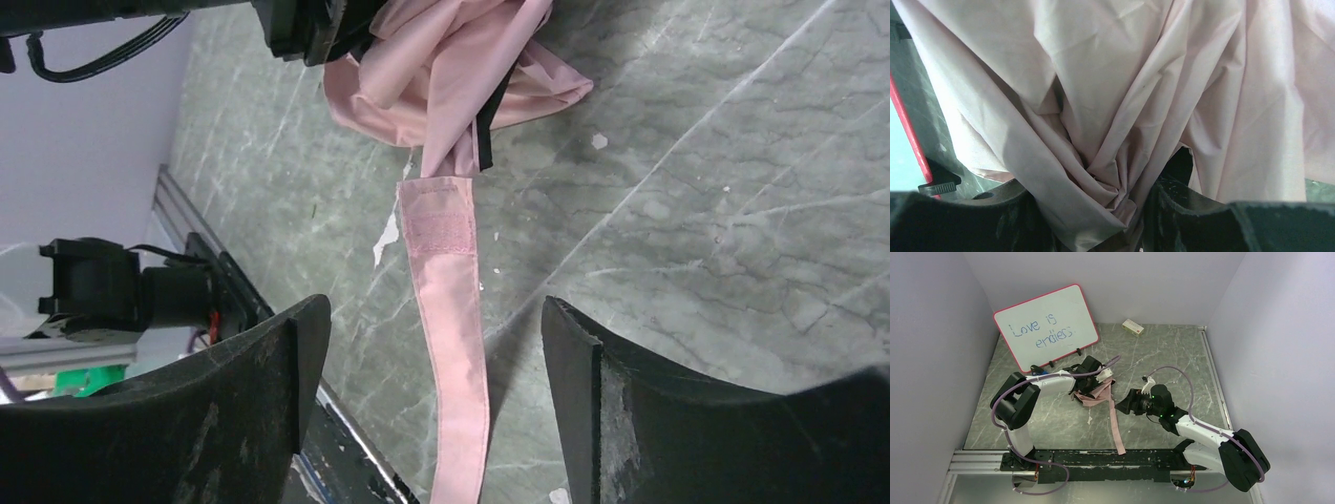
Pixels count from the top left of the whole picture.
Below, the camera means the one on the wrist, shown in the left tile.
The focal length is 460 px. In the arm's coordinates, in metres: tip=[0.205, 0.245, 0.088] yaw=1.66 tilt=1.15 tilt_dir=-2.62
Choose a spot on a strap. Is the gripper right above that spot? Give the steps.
Strap: pixel (451, 305)
Spot straight below the gripper: (563, 303)
Gap right in the image ~ -0.032 m
Gap up in the image ~ 0.000 m
Image right, in the arm's axes = (cos(yaw), sin(yaw)) = (cos(1.66), sin(1.66)) = (-0.089, 0.996)
Image up, in the arm's axes = (-sin(yaw), cos(yaw)) = (-0.996, -0.089)
Move = gap right * image right + gap up * image up = -0.032 * (-0.089, 0.996) + 0.000 * (-0.996, -0.089) = (0.003, -0.032) m
Target = tip + move = (0.205, 0.245) + (0.003, -0.032) = (0.208, 0.213) m
Distance to move = sqrt(0.003**2 + (-0.032)**2) = 0.032 m
Lined up (within 0.02 m)? 0.032 >= 0.02, so no
